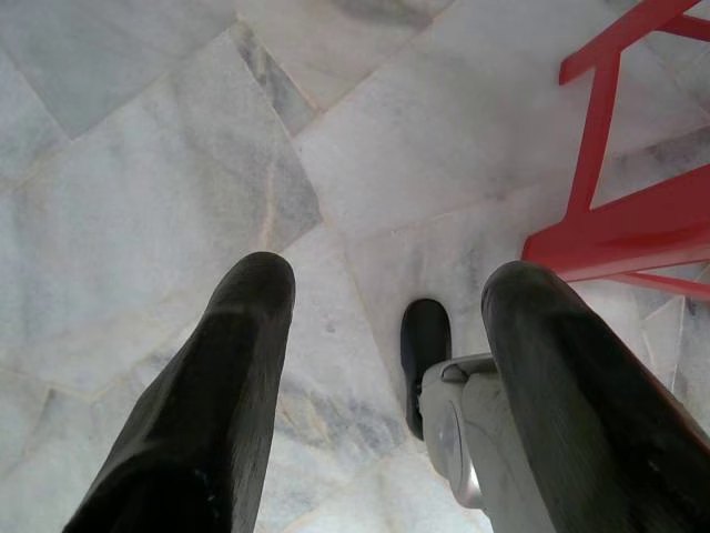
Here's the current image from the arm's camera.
Give the 3D distance separating the spot at pixel (557, 284) and the spot at pixel (118, 371). (in centimetres) Reply in plain English. Answer: distance from the spot at pixel (557, 284) to the spot at pixel (118, 371) is roughly 72.7 cm
What's the distance from my viewpoint to the spot at pixel (369, 323), in centimetres? Reply in plain English. Answer: In camera coordinates, the spot at pixel (369, 323) has a depth of 66.1 cm.
I want to know how far the spot at pixel (395, 150) is from the camera. (in centimetres) Reply in plain English. Answer: Looking through the camera, the spot at pixel (395, 150) is about 67.9 cm away.
How far is the spot at pixel (496, 178) from the spot at pixel (600, 227), in centimetres? Reply in plain English. Answer: The direct distance between the spot at pixel (496, 178) and the spot at pixel (600, 227) works out to 20.5 cm.
Can you tell how far the spot at pixel (496, 178) is from the camera, in centimetres? Reply in plain English. Answer: Measured from the camera, the spot at pixel (496, 178) is 67.3 cm away.
Give the depth of the spot at pixel (118, 371) relative to the camera. (in centimetres) Reply in plain English. Answer: The spot at pixel (118, 371) sits 67.5 cm from the camera.
Which one is more in the foreground, the spot at pixel (162, 60) or the spot at pixel (557, 284)? Reply in plain English. Answer: Between the spot at pixel (162, 60) and the spot at pixel (557, 284), the lens is nearest to the spot at pixel (557, 284).
